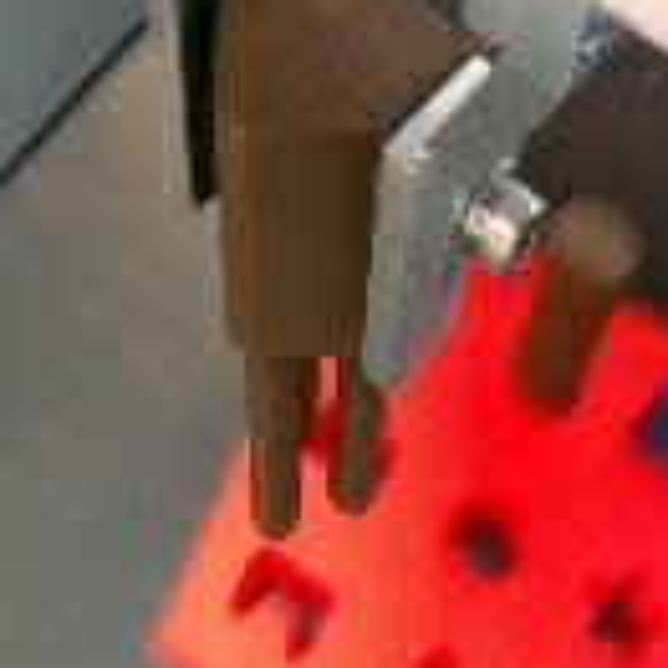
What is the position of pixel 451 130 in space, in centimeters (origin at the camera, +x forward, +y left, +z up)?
(11.4, -1.6, 2.1)

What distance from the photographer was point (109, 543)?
1.443 ft

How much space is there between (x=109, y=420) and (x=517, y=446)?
0.767ft

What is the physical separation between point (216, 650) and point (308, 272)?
0.274 m

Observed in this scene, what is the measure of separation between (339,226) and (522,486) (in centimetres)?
29.3

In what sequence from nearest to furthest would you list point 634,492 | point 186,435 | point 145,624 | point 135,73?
1. point 634,492
2. point 145,624
3. point 186,435
4. point 135,73

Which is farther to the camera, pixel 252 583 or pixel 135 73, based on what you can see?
pixel 135 73

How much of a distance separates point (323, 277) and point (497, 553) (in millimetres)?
319

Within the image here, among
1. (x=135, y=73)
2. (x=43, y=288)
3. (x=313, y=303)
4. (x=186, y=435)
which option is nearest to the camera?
(x=313, y=303)

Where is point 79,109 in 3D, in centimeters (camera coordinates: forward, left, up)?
(54.7, 17.7, 11.7)

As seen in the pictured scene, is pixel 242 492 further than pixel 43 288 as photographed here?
No

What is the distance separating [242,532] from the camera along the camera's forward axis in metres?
0.389

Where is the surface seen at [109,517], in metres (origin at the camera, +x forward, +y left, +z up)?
(0.445, 0.129, -0.079)

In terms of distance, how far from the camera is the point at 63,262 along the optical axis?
19.89 inches

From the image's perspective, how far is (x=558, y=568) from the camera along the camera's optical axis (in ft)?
1.247

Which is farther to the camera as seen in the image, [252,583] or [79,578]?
[79,578]

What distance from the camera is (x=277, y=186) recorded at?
0.392ft

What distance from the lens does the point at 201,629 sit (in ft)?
1.224

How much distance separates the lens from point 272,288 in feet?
0.430

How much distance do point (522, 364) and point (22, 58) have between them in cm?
36.2

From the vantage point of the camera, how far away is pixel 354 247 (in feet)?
0.414

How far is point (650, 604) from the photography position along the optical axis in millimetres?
376

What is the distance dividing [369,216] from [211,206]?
15.92 inches
